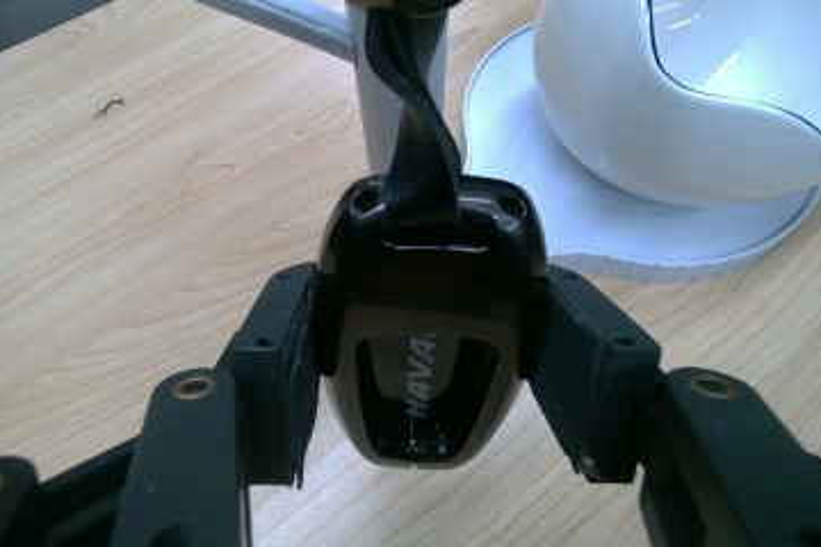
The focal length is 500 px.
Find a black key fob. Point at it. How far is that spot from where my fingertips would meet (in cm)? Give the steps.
Where the fingertips would meet: pixel (416, 302), depth ≈ 11.2 cm
Black key fob: pixel (429, 290), depth ≈ 8.9 cm
Ahead = object depth - fingertip depth = 8.9 - 11.2 = -2.3 cm
Right of the fingertips ≈ 0.0 cm
Down from the fingertips ≈ -0.3 cm
Straight-line distance = √(ahead² + right² + down²) = √((-2.3)² + 0.0² + (-0.3)²) = 2.3 cm
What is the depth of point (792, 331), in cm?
20.1
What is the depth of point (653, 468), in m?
0.069
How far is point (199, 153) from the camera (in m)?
0.271
